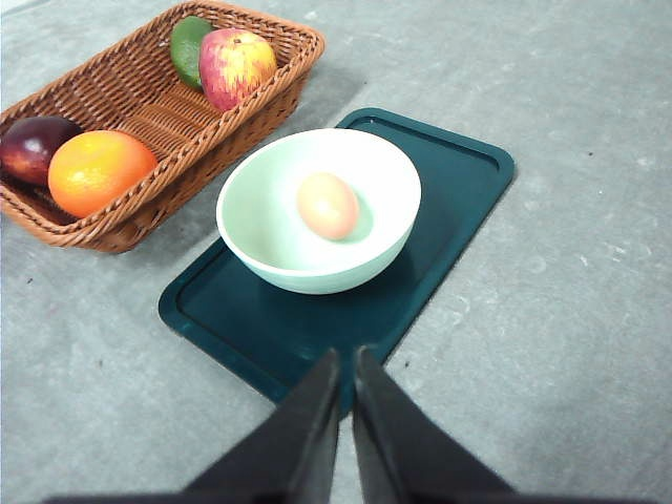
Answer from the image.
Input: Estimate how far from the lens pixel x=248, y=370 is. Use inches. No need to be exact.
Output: Around 12 inches.
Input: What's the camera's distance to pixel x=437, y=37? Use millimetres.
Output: Around 525 millimetres.
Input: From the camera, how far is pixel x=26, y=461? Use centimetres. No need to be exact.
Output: Maybe 29 centimetres.
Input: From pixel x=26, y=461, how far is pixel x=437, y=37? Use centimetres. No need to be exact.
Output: It comes to 52 centimetres.
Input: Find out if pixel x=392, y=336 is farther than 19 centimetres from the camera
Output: Yes.
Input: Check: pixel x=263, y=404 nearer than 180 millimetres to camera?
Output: No.
